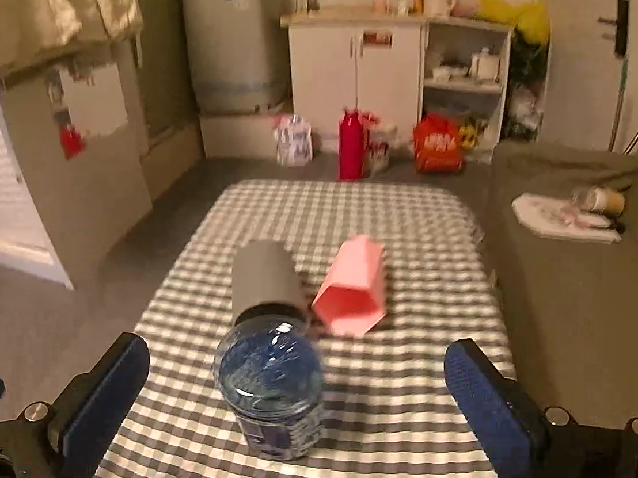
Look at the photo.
**Question:** The bottle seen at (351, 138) is fixed. To meet it, should the pink hexagonal cup go farther from the camera or closer to the camera? Reply with one of those two words.
**Answer:** farther

**Question:** Does the pink hexagonal cup have a width below 0.035 m?
**Answer:** no

**Question:** With respect to the picture, does the pink hexagonal cup head down or up to reach the bottle?
**Answer:** up

